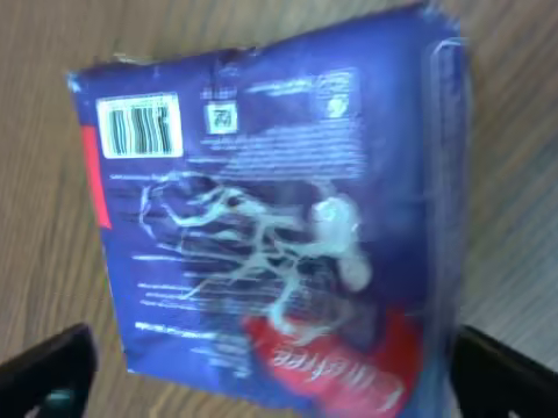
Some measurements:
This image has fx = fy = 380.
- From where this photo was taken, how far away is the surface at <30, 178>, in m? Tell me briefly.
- Approximately 0.226 m.
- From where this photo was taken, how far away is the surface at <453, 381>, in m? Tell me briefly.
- Approximately 0.095 m.
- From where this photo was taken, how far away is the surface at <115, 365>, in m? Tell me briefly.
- Approximately 0.246 m.
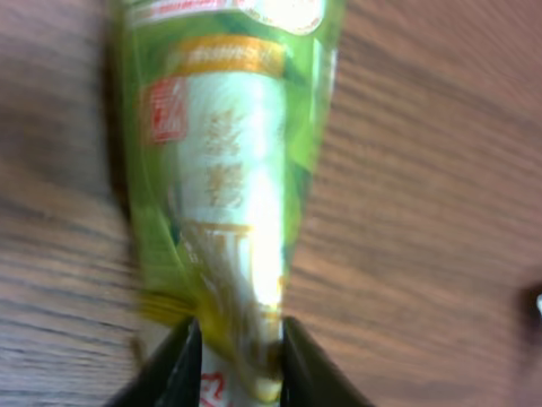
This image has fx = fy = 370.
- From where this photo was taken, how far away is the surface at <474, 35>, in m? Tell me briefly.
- Approximately 0.206 m.
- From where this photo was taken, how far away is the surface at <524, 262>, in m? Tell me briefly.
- Approximately 0.261 m.
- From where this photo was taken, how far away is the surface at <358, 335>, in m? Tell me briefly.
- Approximately 0.191 m.
